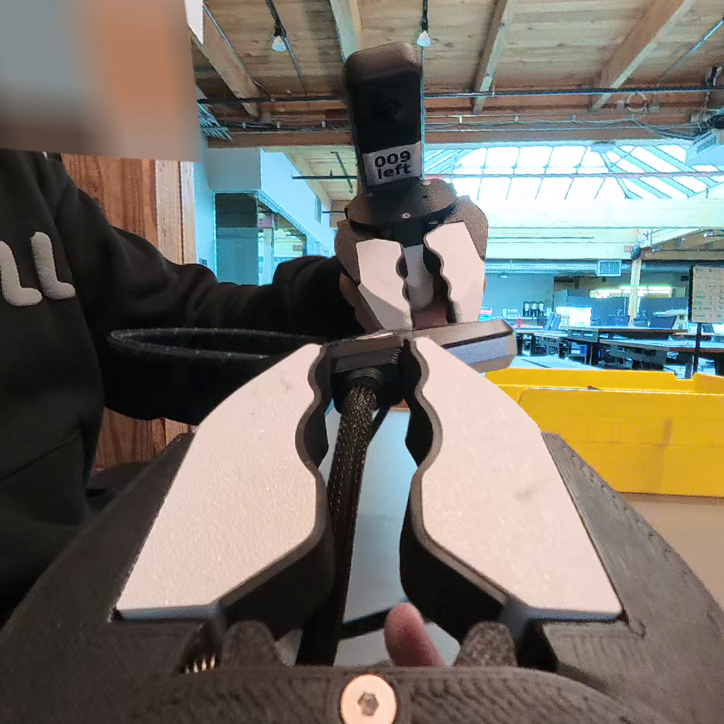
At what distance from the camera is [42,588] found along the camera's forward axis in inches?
2.54

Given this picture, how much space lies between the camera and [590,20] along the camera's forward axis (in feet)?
13.377

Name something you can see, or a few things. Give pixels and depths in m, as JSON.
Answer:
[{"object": "yellow bin", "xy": [657, 431], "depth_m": 0.432}]

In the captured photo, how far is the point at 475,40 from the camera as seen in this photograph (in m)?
4.397

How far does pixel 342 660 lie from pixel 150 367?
302 mm

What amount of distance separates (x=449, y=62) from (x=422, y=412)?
18.338 ft

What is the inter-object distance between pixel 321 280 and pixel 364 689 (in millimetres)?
346

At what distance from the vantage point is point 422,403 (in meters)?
0.101

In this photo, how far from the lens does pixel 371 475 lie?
49.2 centimetres

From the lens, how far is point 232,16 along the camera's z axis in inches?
162.48

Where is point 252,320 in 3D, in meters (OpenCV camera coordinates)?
(-0.097, -0.035, 0.424)

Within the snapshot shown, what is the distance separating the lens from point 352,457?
0.112m

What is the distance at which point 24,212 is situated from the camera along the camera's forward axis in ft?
1.161

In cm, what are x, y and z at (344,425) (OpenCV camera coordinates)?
(-0.4, 1.7, 11.8)
